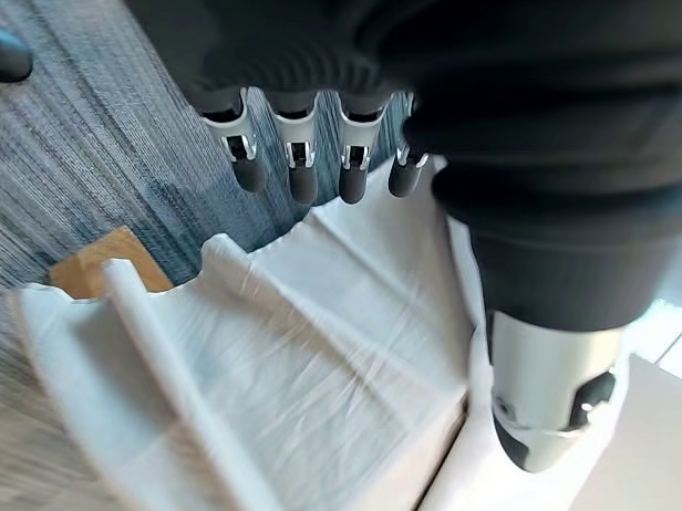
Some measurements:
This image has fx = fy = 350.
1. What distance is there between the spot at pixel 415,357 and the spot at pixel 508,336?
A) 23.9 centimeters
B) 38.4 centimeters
A) 23.9 centimeters
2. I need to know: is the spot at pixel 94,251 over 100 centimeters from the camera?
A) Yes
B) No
B) No
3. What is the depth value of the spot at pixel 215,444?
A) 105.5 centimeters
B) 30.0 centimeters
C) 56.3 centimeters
B) 30.0 centimeters
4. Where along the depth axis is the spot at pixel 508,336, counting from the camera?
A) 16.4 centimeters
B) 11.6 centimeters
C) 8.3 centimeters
C) 8.3 centimeters
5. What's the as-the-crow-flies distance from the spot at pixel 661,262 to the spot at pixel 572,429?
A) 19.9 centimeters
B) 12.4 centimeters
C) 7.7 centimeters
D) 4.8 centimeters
D) 4.8 centimeters
